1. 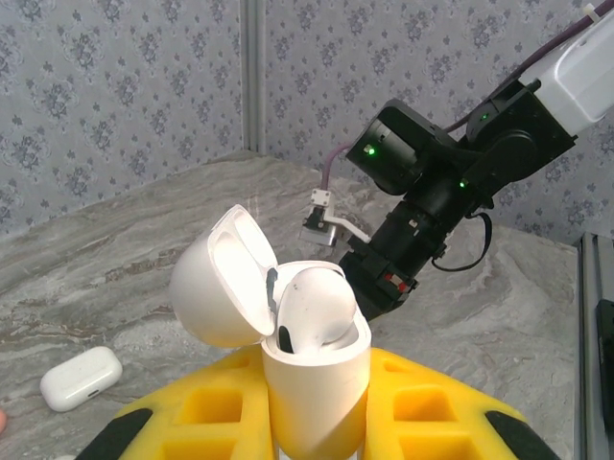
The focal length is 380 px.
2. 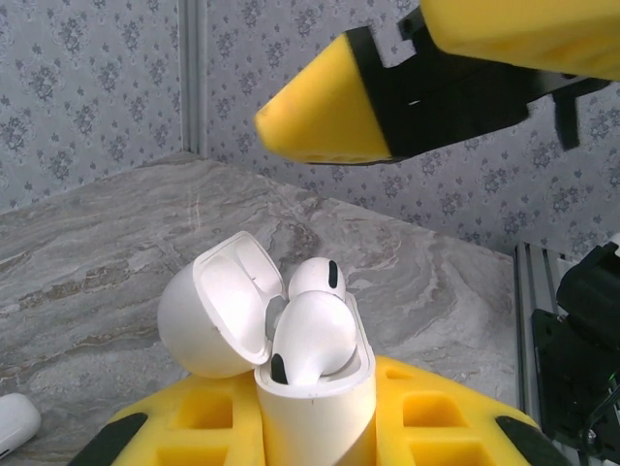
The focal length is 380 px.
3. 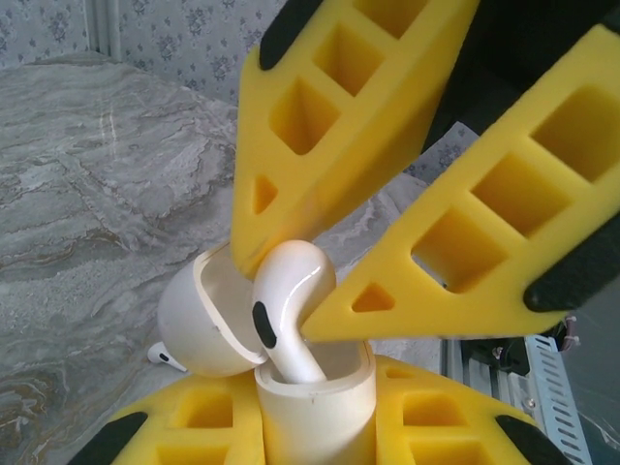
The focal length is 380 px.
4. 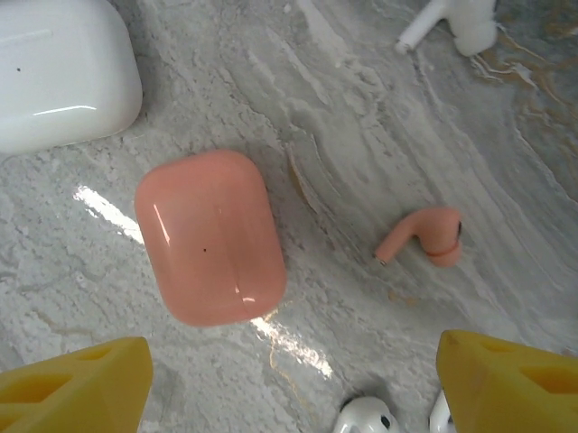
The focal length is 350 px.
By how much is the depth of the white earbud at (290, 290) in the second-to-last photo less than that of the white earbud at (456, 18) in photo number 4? 48 millimeters
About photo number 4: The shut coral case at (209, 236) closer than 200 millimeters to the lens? yes
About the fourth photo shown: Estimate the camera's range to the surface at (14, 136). ~113 millimeters
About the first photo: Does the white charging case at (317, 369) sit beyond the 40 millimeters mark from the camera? yes
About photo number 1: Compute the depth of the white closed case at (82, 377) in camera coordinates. ~320 millimeters
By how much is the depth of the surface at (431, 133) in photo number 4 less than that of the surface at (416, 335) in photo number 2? 325 millimeters
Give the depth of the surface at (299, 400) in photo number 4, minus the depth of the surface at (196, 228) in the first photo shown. -431 millimeters
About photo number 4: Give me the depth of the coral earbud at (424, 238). ~125 millimeters
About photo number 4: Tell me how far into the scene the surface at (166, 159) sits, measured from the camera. ~129 millimeters
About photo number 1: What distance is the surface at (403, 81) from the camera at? ~717 millimeters
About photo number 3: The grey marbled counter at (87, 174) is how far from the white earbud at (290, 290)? ~463 millimeters
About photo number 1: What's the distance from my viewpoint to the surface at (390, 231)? ~347 millimeters
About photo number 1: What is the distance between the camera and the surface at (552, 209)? ~664 millimeters
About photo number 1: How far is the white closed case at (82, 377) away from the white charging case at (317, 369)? ~340 millimeters
